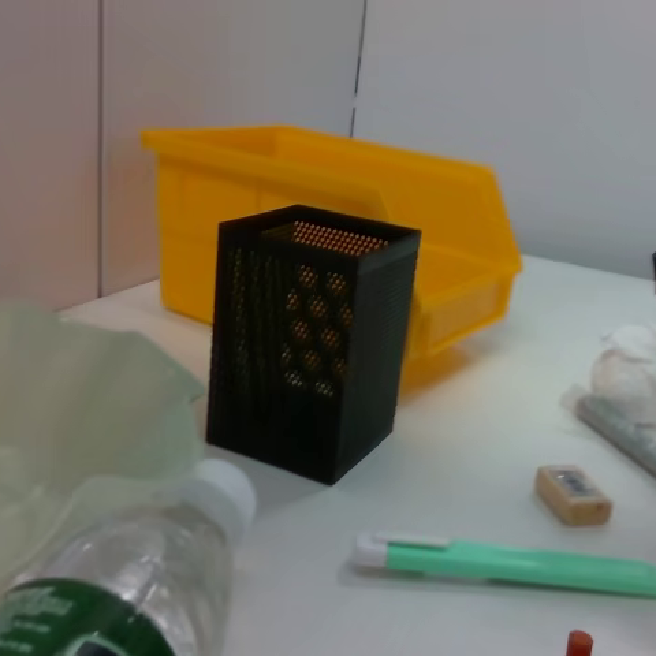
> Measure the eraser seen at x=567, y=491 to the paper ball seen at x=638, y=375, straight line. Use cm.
Around 11.2 centimeters
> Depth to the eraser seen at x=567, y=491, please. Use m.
Around 0.378 meters
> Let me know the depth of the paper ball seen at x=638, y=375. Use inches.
Around 18.1 inches
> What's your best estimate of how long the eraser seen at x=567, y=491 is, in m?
Around 0.036 meters
